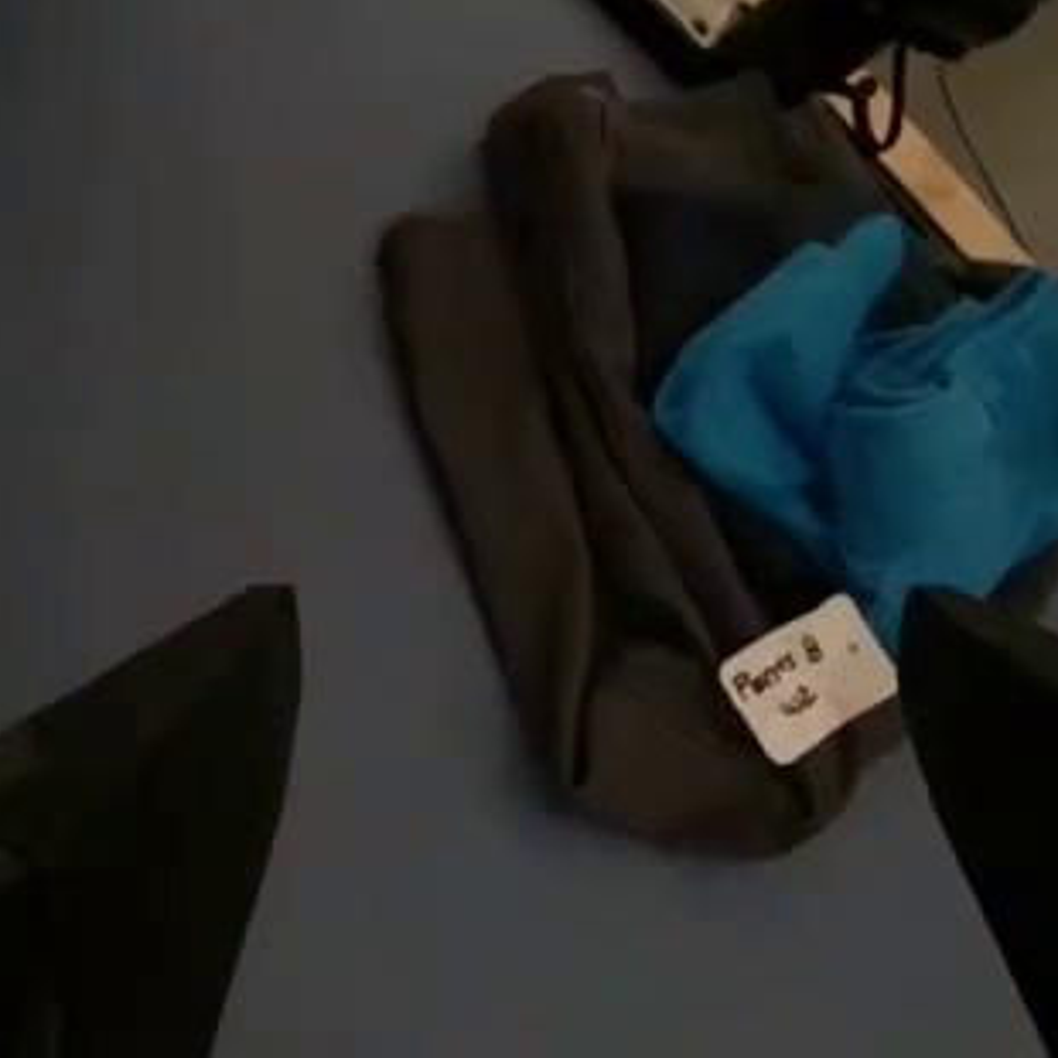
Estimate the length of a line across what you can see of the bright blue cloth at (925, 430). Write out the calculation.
Physical size ≈ 13.1 cm
Edge pixels: (785, 263), (1032, 559)
Size in pixels = sqrt((1032 - 785)^2 + (559 - 263)^2) = 386 px
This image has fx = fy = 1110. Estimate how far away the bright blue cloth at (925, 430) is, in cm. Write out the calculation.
Distance = focal length * physical size / size in pixels = 1110 * 13.1 / 386 = 37.7 cm
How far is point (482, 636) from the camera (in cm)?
34.2
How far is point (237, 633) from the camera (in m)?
0.092
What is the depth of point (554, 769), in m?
0.335
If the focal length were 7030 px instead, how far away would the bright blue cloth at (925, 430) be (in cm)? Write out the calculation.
Distance = focal length * physical size / size in pixels = 7030 * 13.1 / 386 = 238.6 cm
